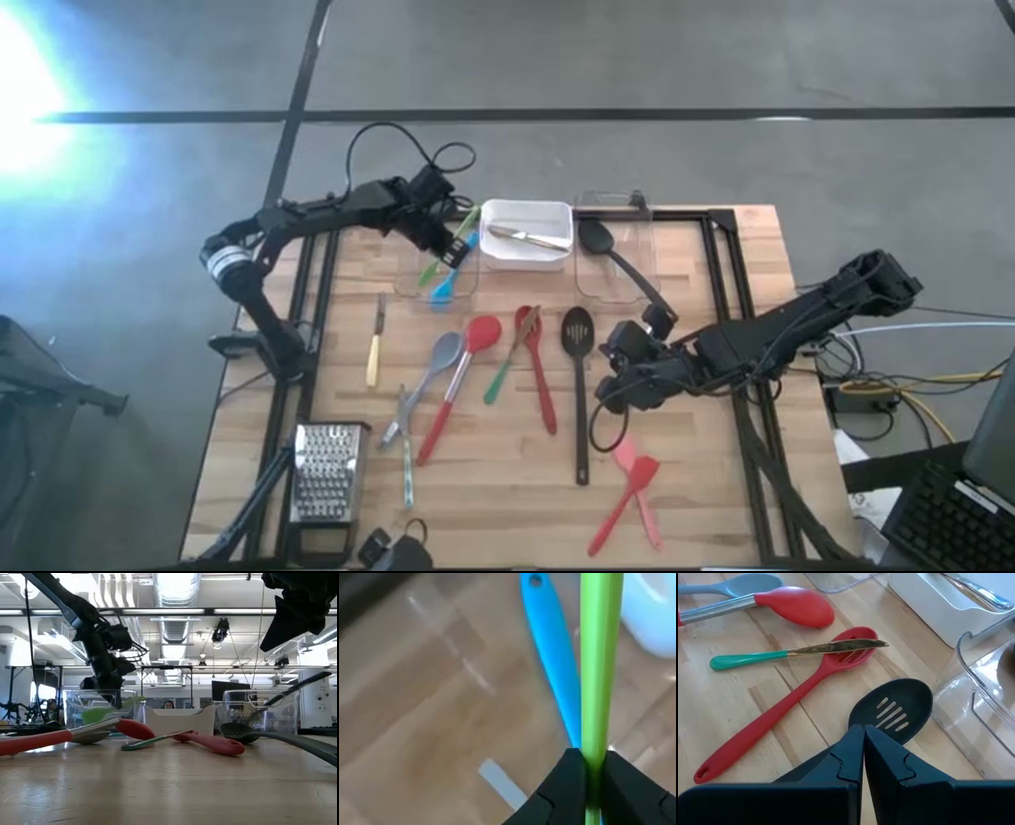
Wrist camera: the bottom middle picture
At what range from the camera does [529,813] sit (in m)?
0.066

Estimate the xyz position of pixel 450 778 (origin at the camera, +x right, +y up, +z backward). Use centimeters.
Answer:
(-2.7, -4.0, -17.9)

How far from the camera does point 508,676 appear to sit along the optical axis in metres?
0.180

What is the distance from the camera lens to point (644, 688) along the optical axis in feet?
0.596

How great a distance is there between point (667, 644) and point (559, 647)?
0.173ft

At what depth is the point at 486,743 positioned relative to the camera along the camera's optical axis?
0.179 m

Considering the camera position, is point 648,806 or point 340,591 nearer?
point 648,806

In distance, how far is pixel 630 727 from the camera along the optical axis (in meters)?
0.181

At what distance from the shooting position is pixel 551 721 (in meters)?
0.179

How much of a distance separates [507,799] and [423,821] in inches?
1.65

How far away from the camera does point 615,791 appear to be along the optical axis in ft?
0.251

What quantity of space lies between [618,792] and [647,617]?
104 millimetres

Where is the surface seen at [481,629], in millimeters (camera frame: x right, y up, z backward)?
(-12, 36, -181)

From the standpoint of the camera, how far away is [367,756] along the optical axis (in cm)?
17.9

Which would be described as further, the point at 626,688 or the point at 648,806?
the point at 626,688

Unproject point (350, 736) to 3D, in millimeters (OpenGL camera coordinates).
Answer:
(-75, -18, -179)

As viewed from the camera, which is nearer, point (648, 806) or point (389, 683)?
point (648, 806)

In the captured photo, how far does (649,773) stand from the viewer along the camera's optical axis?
180 mm

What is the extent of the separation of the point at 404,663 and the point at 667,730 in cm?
14.3

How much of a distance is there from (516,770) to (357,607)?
109 mm

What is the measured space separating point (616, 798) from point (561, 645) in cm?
10.7
